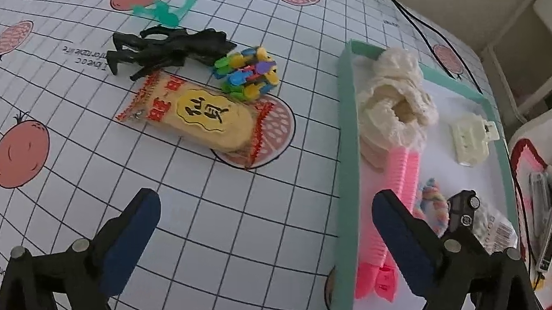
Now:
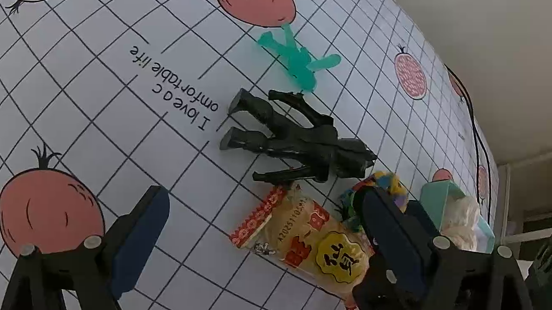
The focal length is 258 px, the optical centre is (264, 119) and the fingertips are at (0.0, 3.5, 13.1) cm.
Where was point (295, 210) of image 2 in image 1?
[154, 82]
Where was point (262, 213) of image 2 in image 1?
[138, 97]
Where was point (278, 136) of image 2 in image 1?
[143, 49]
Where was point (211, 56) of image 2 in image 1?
[109, 34]
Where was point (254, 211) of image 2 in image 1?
[134, 99]
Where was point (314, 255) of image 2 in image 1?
[175, 108]
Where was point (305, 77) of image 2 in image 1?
[170, 19]
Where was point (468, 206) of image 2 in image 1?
[392, 55]
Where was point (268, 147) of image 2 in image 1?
[136, 57]
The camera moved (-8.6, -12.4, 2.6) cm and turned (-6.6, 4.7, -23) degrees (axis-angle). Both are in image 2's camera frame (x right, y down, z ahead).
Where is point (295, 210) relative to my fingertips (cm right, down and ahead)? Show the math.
Same point in image 1: (154, 82)
Lens distortion: small
With the camera's turn undone = (154, 82) rotated by (6.6, -4.7, 23) degrees = (156, 2)
Parallax in y = 2 - 210 = -208 px
Pixels from centre = 2 - 119 = -117 px
Depth = (focal length * move down - pixels from centre * move ahead) / parallax = (258 * (-12.4) - (-117) * 2.6) / (-208) = (-3199.2 - (-304.2)) / (-208) = -2895 / (-208) = 13.9 cm
Right of the camera ≈ 1.7 cm
Down from the camera ≈ 5.2 cm
From the fingertips = (right, down, depth) - fingertips = (1.7, 5.2, 13.9) - (0.0, 3.5, 13.1) = (1.7, 1.7, 0.8) cm
Between the fingers? no
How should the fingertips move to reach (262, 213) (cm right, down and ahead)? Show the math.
Same point in image 1: (138, 97)
Lens distortion: large, but it has little effect on this depth
With the camera's turn undone = (138, 97) rotated by (6.6, -4.7, 23) degrees = (134, 10)
Parallax in y = 10 - 213 = -203 px
Pixels from centre = 10 - 119 = -109 px
Depth = (focal length * move down - pixels from centre * move ahead) / parallax = (258 * (-12.4) - (-109) * 2.6) / (-203) = (-3199.2 - (-283.4)) / (-203) = -2915.8 / (-203) = 14.4 cm
Right of the camera ≈ -0.1 cm
Down from the camera ≈ 5.5 cm
From the fingertips = (right, down, depth) - fingertips = (-0.1, 5.5, 14.4) - (0.0, 3.5, 13.1) = (-0.1, 2.0, 1.3) cm
Between the fingers? no
